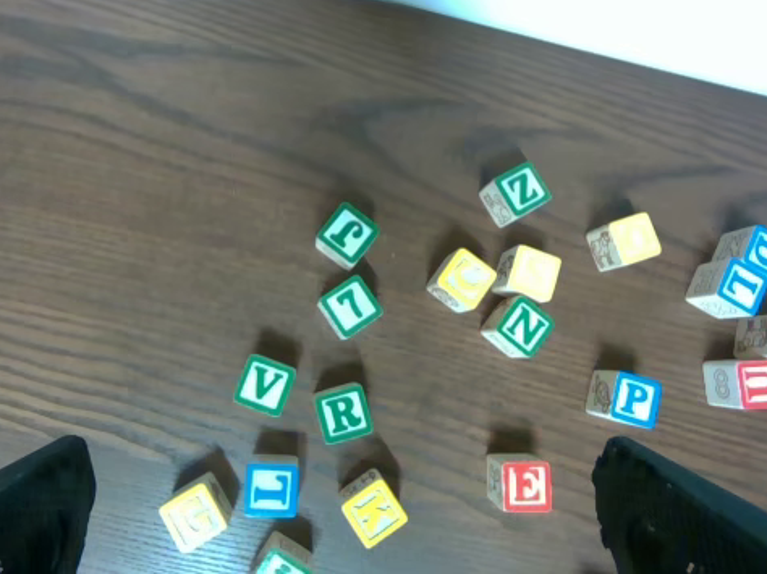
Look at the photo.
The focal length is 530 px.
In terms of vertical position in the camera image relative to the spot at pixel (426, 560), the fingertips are further up.
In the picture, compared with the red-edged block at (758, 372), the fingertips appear lower.
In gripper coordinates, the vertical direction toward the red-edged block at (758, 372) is down.
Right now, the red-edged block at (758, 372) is 371 mm from the gripper tips.
